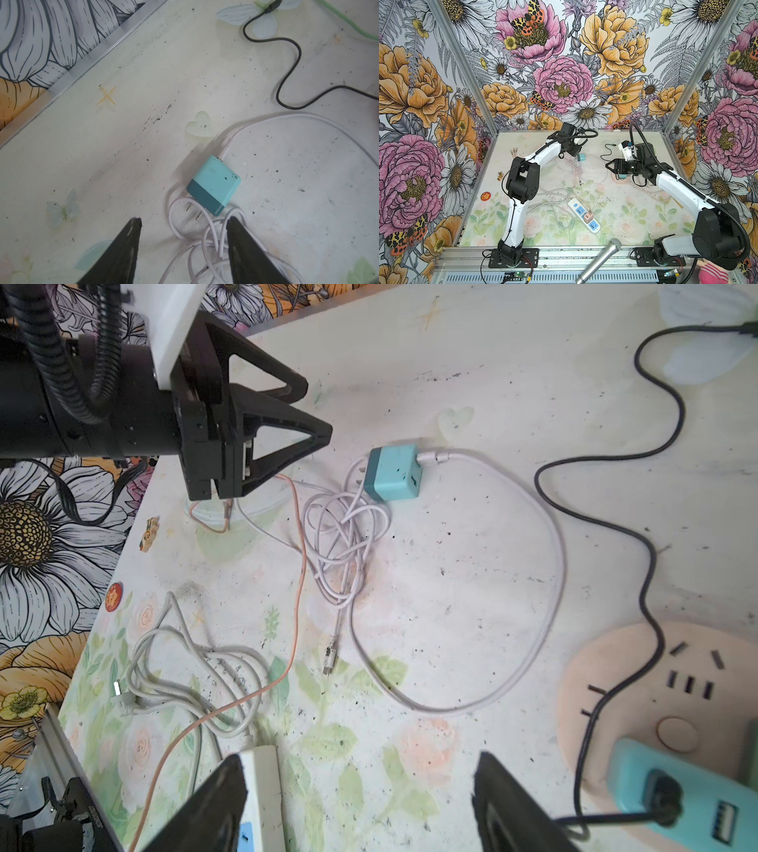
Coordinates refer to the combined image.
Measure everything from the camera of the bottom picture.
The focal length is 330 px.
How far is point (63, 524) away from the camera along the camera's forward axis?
1.857ft

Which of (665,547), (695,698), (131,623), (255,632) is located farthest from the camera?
(131,623)

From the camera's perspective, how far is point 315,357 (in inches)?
17.73

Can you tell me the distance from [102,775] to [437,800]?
0.495m

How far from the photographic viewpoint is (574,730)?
180 millimetres

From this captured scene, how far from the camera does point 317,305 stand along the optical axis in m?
0.517

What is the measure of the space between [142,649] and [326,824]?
1.196 feet

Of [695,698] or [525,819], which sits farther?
[695,698]

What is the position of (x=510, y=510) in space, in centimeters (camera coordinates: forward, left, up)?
(26.1, -9.9, 4.0)

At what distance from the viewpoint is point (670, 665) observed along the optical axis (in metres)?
0.170

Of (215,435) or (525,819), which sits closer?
(525,819)

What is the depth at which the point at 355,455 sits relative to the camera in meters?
0.361

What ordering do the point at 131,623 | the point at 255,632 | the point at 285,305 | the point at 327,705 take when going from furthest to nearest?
the point at 285,305 → the point at 131,623 → the point at 255,632 → the point at 327,705

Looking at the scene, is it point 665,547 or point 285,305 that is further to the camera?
point 285,305

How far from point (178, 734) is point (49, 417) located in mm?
347

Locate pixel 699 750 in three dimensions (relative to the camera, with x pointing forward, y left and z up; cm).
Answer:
(15.5, -14.4, -7.7)

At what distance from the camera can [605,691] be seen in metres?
0.179

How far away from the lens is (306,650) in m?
0.319

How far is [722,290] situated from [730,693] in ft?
0.796

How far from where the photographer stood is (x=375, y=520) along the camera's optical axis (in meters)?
0.320

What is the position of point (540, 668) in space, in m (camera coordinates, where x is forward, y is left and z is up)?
(0.222, -0.105, -0.062)

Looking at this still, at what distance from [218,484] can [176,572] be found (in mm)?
339

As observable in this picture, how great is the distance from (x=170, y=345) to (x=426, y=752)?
0.919ft
